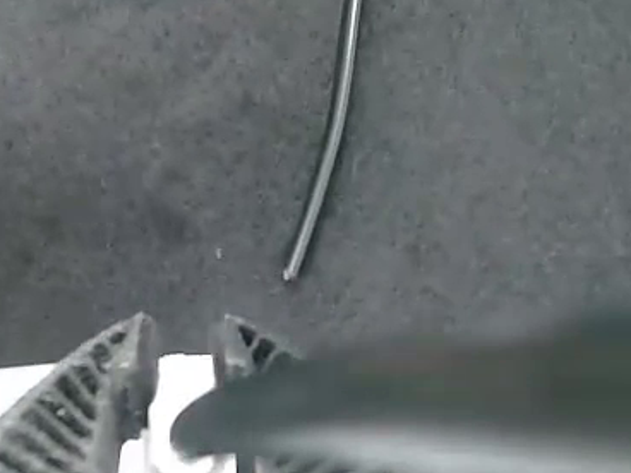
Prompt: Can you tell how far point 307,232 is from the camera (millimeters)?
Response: Roughly 169 mm.

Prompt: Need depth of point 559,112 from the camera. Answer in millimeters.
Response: 183 mm or so.

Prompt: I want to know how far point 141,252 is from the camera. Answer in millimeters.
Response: About 167 mm from the camera.

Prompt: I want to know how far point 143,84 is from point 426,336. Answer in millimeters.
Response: roughly 84 mm

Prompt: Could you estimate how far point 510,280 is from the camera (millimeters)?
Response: That's 173 mm.

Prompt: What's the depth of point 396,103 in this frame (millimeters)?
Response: Roughly 180 mm from the viewpoint.

